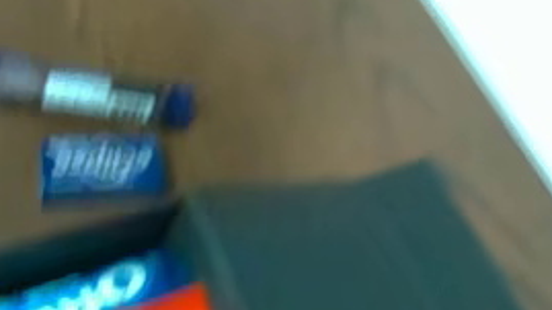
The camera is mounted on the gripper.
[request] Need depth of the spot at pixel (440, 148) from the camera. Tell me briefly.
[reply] Maybe 0.57 metres.
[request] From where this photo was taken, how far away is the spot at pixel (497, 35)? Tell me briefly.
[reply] 0.63 metres from the camera.
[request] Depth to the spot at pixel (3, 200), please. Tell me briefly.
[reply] 0.42 metres.
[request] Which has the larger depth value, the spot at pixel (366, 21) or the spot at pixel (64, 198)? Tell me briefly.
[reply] The spot at pixel (366, 21), by depth.
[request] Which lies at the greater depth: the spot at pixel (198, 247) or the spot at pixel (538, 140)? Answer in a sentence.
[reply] That would be the spot at pixel (538, 140).
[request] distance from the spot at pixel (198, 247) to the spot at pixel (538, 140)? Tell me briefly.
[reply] Roughly 0.38 metres.
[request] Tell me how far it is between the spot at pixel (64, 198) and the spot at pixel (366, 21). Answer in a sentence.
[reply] My estimate is 0.33 metres.
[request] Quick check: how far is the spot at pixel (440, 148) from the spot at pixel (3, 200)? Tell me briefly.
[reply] About 0.35 metres, straight-line.
